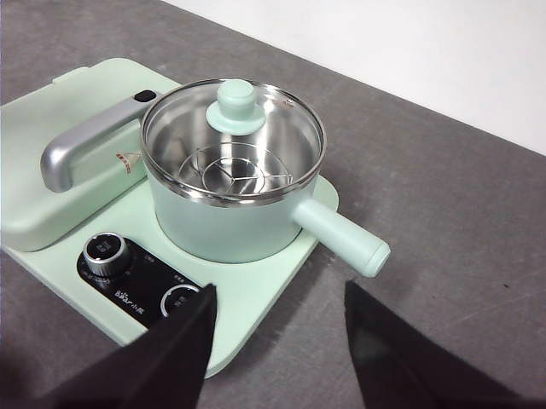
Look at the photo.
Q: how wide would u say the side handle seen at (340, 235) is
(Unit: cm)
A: 2.9 cm.
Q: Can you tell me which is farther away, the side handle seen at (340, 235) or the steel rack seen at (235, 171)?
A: The steel rack.
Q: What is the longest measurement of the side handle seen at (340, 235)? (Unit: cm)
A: 8.2 cm.
